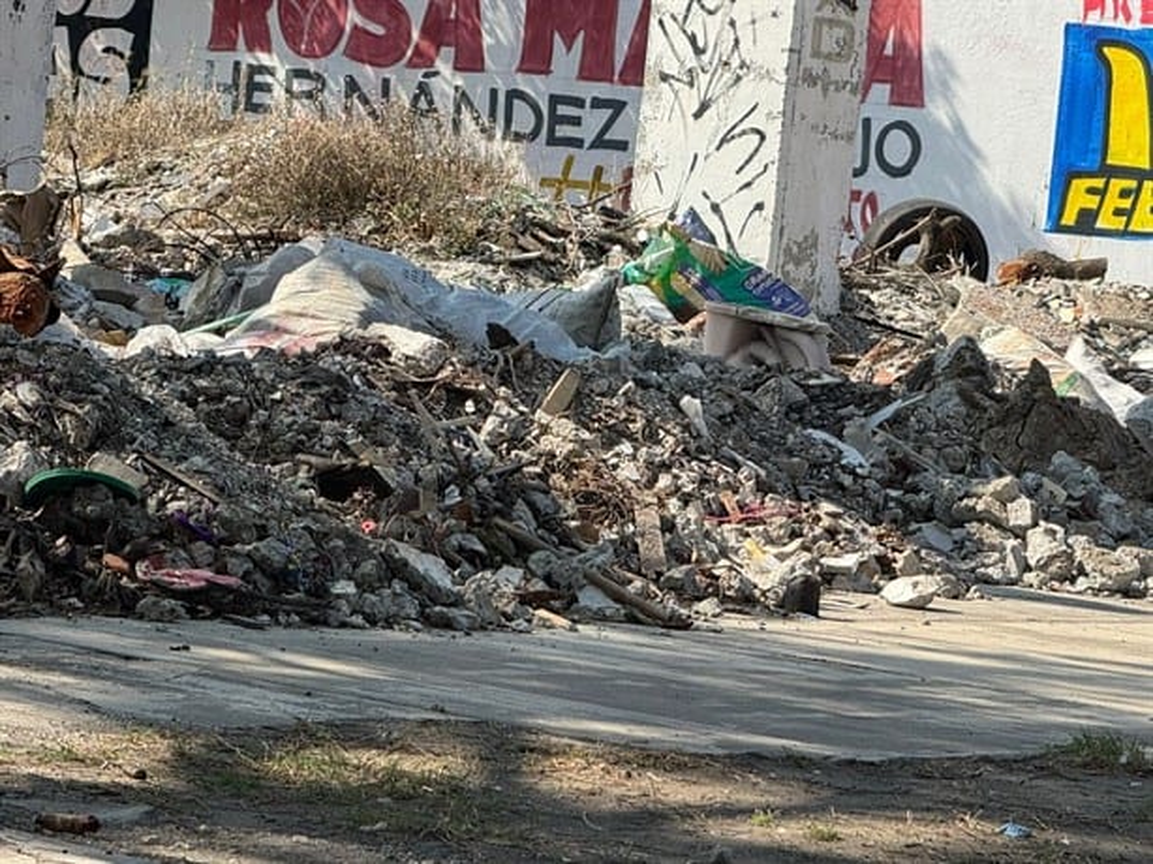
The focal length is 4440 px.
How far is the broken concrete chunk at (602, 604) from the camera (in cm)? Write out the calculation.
Endpoints: (572, 605), (625, 618)
Actual span: about 18.7 cm
Span in pixels = sqrt((625 - 572)^2 + (618 - 605)^2) = 55 px
Distance = focal length * actual span / span in pixels = 4440 * 18.7 / 55 = 1509.6 cm
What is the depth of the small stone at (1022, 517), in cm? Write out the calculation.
Endpoints: (1022, 495), (1022, 534)
Actual span: about 17.1 cm
Span in pixels = 534 - 495 = 39 px
Distance = focal length * actual span / span in pixels = 4440 * 17.1 / 39 = 1946.8 cm
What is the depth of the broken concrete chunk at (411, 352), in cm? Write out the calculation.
Endpoints: (361, 332), (446, 363)
Actual span: about 39.4 cm
Span in pixels = sqrt((446 - 361)^2 + (363 - 332)^2) = 90 px
Distance = focal length * actual span / span in pixels = 4440 * 39.4 / 90 = 1943.7 cm
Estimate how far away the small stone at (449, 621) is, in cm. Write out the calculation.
Endpoints: (424, 614), (480, 623)
Actual span: about 18.1 cm
Span in pixels = sqrt((480 - 424)^2 + (623 - 614)^2) = 57 px
Distance = focal length * actual span / span in pixels = 4440 * 18.1 / 57 = 1409.9 cm
